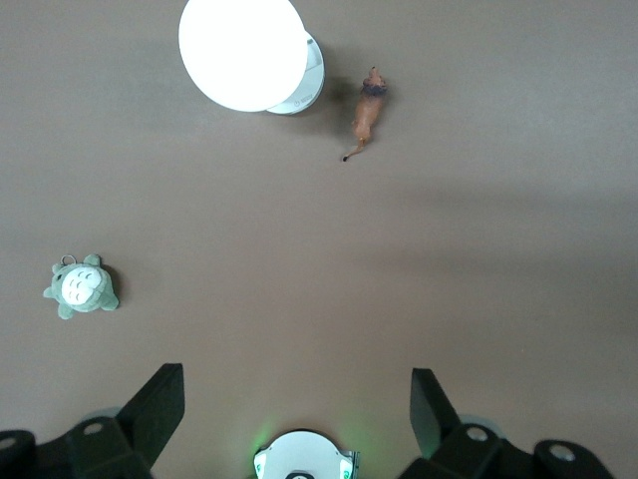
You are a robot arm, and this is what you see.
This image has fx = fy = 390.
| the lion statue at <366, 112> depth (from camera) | 52.0 cm |
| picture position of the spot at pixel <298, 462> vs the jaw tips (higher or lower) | lower |
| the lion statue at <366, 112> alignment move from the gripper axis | 6.9 cm right, then 20.7 cm up |
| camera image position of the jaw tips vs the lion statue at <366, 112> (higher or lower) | lower |
